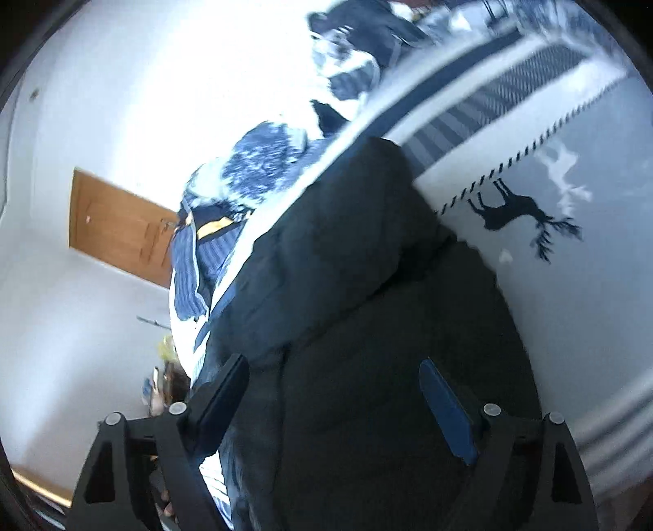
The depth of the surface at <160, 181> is 1.577 m.
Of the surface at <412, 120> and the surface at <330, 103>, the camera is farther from the surface at <330, 103>.
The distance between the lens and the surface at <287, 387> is 0.279 m.
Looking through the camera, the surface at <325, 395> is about 0.230 m away.
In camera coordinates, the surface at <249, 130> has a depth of 0.655 m.
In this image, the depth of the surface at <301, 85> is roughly 0.547 m.
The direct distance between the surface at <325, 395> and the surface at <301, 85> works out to 0.758 m.
